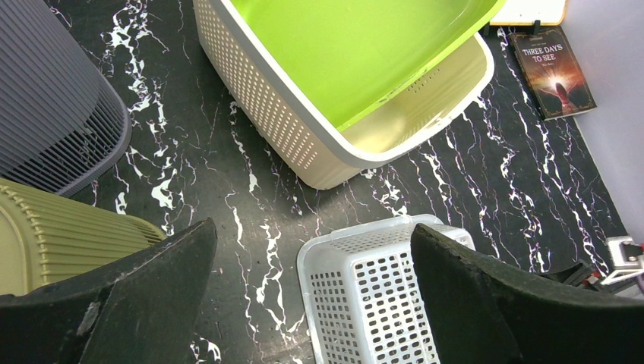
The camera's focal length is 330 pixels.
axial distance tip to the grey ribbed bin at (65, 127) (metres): 0.176
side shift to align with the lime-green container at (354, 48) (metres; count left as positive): -0.054
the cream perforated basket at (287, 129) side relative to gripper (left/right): left
